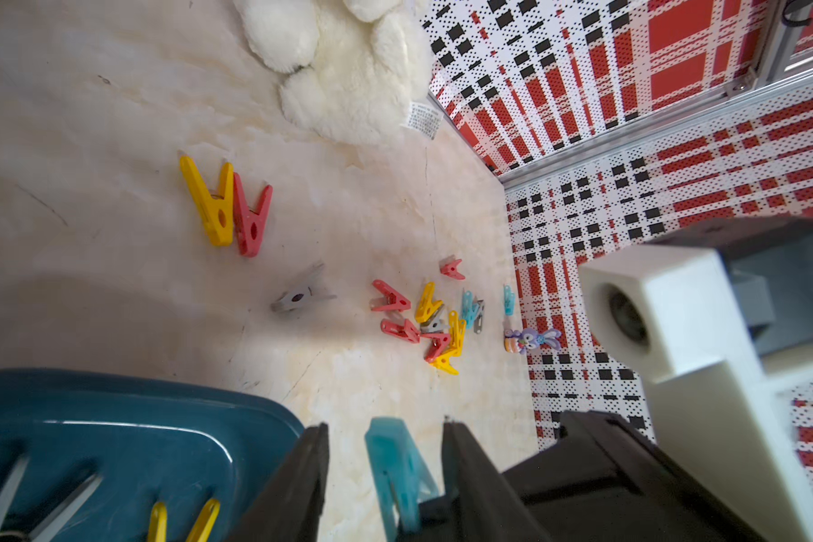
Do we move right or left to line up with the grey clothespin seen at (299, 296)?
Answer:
left
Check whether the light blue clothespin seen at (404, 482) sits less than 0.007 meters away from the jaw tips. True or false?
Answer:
false
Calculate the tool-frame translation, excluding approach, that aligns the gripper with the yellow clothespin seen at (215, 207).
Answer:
108 millimeters left, 32 millimeters up
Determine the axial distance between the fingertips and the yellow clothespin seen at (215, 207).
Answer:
128 millimeters
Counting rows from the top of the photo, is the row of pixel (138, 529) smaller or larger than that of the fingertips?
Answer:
larger
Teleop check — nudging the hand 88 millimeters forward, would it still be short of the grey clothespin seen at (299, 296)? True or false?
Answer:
true
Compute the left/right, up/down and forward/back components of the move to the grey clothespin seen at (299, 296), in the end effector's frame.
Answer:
65 millimeters left, 37 millimeters down, 139 millimeters forward
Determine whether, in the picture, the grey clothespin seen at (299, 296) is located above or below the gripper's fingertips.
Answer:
above
